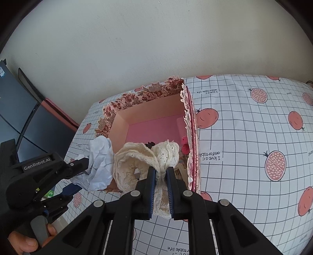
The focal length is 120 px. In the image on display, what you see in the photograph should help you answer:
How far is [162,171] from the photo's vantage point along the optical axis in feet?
0.40

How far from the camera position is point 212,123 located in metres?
0.28

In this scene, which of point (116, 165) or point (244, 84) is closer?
point (116, 165)

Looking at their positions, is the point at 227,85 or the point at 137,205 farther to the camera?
the point at 227,85

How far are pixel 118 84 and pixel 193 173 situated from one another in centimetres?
64.0

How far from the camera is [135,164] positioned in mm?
137

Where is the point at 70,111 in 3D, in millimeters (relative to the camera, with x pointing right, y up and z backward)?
(-1017, 308, -1101)

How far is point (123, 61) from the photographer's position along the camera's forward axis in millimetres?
472

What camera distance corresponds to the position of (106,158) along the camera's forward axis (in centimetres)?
15.9

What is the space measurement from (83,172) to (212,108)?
32.8 centimetres

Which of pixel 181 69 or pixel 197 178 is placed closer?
pixel 197 178

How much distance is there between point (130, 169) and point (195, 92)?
0.33 metres

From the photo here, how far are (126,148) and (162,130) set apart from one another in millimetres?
203

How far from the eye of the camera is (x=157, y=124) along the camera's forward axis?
352mm

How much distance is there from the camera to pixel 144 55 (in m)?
0.43

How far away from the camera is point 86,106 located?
0.92 metres

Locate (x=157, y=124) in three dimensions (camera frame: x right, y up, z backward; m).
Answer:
(-0.001, 0.041, -0.353)

